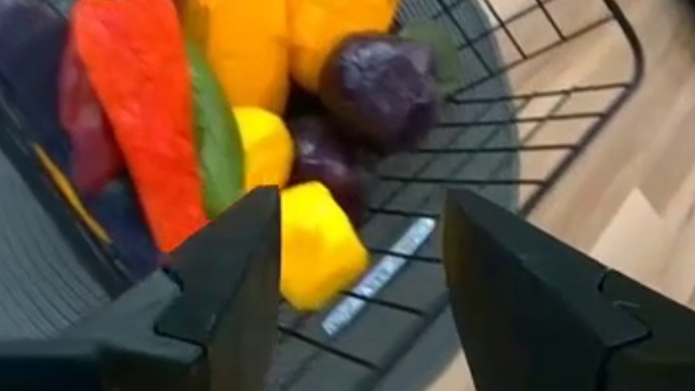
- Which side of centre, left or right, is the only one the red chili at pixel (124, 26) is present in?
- left
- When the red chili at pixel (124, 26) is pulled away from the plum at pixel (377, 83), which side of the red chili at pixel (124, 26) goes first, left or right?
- left
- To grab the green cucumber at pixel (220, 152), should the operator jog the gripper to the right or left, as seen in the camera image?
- left
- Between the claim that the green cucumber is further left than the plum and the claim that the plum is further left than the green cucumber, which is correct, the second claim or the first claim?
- the first claim
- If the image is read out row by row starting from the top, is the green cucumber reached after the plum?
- yes
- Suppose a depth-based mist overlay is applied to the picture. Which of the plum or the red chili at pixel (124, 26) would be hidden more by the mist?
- the plum
